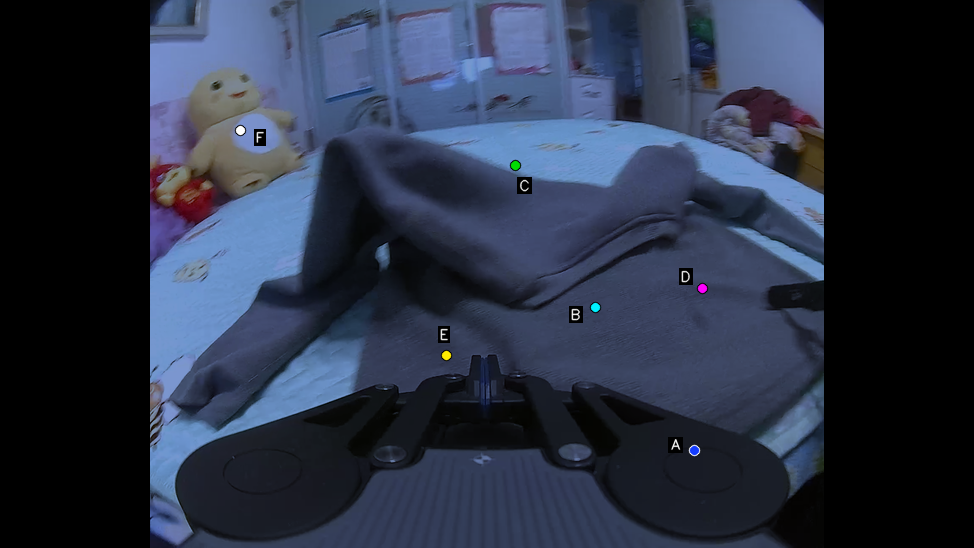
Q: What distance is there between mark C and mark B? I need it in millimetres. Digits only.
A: 475
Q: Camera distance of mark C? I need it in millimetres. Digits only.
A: 598
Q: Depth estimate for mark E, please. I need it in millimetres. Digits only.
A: 176
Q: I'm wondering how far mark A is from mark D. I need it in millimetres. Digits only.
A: 193
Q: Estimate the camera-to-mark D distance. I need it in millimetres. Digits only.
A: 198
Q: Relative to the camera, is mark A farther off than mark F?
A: no
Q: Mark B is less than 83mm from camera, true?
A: no
